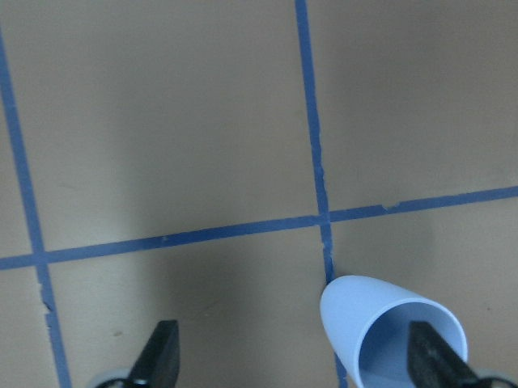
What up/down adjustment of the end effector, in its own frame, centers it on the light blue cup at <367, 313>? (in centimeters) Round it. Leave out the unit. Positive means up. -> -3
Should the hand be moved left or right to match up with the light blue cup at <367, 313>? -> right
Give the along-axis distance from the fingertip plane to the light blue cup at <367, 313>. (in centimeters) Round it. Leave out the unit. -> 8
